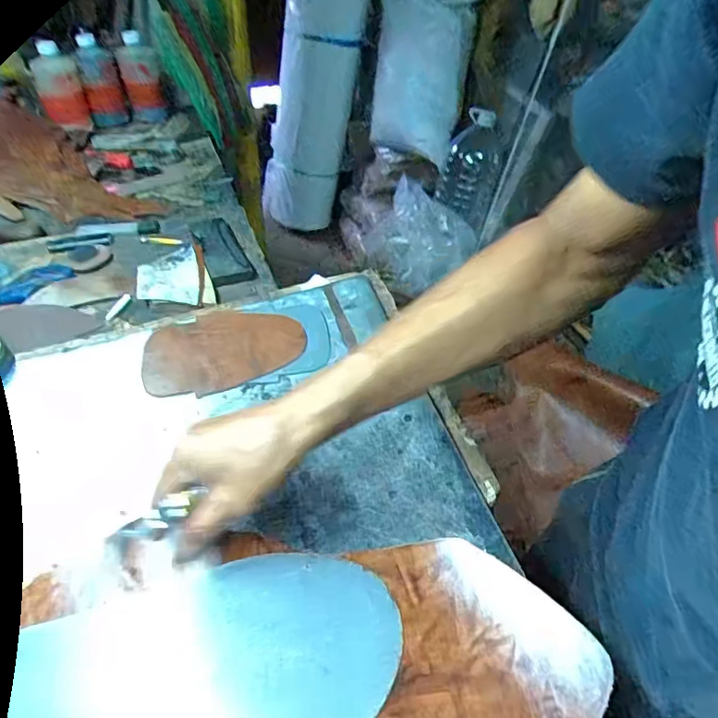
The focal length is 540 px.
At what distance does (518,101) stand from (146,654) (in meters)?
1.72

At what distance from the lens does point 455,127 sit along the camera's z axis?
6.163ft

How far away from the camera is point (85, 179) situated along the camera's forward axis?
85.0 cm

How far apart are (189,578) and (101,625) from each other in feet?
0.21

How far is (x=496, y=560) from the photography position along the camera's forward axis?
394mm

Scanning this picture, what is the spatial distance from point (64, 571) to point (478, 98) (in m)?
2.09

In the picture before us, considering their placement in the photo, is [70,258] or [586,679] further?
[70,258]

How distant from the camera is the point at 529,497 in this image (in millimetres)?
1460

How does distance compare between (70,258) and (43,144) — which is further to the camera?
(43,144)

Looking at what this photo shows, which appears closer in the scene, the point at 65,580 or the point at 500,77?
the point at 65,580

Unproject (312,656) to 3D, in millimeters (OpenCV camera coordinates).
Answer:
(-31, 201, 363)

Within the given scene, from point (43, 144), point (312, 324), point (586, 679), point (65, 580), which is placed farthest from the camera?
point (43, 144)

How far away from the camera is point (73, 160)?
2.797ft

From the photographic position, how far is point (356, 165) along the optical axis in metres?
2.23

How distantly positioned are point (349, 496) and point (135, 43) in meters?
0.94

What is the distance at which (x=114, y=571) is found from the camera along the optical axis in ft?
1.33

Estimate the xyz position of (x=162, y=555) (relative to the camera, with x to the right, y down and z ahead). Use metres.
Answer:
(-0.148, 0.148, 0.406)

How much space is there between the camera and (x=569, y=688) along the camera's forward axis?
33.9 cm

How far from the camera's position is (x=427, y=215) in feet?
5.90

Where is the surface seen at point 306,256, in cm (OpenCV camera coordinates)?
(-21.0, -40.9, 214.1)

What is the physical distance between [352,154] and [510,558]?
200.0 centimetres

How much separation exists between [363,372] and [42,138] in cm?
76.9

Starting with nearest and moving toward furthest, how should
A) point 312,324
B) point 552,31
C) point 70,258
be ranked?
point 312,324
point 70,258
point 552,31
